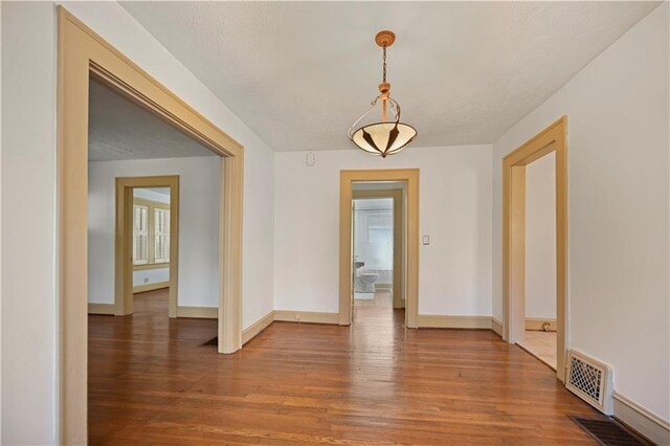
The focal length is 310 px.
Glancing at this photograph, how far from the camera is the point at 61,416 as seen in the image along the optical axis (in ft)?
4.71

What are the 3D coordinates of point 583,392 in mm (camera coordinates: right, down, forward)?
(1852, 1259, 2322)

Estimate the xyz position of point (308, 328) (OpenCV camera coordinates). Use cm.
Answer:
(-37, 144, 428)

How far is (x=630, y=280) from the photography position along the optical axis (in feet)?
6.46

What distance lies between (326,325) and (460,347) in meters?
1.80

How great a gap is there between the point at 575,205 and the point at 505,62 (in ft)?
4.08

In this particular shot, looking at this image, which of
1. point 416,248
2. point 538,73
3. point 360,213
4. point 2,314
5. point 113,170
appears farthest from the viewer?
point 360,213

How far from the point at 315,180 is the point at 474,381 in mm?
3147

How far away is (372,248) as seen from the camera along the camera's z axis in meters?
8.16

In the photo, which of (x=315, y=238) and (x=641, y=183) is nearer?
(x=641, y=183)

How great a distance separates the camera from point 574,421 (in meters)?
2.09

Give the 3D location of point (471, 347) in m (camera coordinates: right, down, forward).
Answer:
(1.55, 1.41, 3.54)

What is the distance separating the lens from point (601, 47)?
2117mm

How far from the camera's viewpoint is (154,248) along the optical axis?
7824mm

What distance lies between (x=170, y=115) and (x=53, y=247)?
1253mm

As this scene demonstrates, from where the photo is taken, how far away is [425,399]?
2355 mm

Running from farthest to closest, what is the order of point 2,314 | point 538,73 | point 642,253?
point 538,73, point 642,253, point 2,314

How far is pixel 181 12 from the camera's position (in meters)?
1.80

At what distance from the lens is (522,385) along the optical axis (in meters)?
2.60

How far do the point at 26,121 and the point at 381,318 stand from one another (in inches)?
178

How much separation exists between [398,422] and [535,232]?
326 cm

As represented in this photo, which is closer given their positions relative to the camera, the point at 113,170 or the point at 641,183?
the point at 641,183

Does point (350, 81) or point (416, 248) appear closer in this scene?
point (350, 81)
